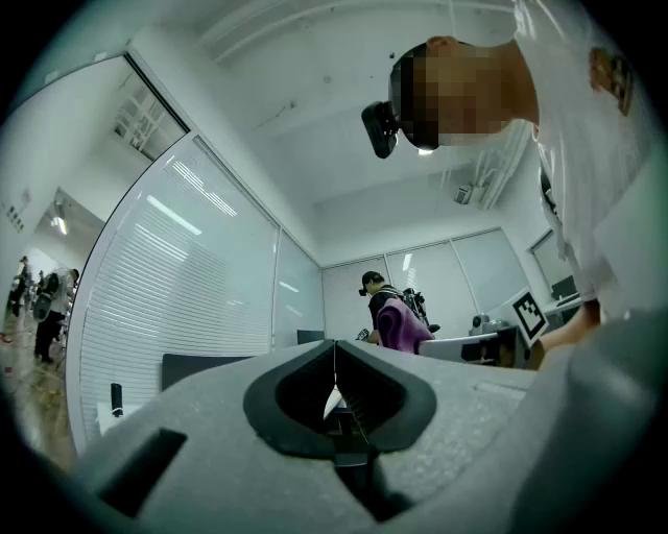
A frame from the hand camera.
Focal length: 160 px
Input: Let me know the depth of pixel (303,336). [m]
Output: The depth is 1.456 m.
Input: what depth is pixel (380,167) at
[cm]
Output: It's roughly 253.4 cm from the lens.
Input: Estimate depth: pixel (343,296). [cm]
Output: It's 256.6 cm away.
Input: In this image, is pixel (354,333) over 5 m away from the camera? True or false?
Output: False.
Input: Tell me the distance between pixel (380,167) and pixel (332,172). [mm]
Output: Best guess: 880 mm.
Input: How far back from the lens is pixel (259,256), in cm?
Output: 137.9 cm, roughly.
